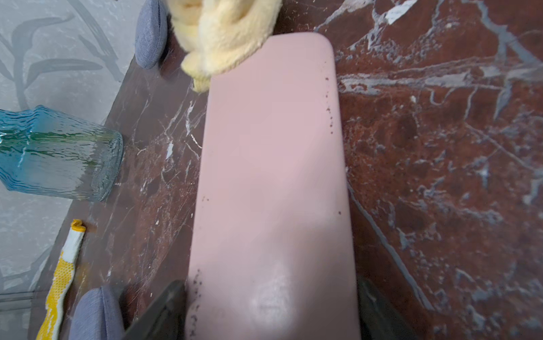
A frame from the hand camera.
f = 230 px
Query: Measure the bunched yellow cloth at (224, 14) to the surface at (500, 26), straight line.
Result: About 127 mm.
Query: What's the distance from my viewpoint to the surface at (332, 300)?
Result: About 83 mm.
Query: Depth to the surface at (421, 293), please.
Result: About 91 mm.
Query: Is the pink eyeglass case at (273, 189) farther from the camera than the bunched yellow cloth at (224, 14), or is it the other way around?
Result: The bunched yellow cloth.
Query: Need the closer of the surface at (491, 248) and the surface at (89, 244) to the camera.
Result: The surface at (491, 248).
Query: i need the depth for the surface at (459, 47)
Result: About 102 mm.
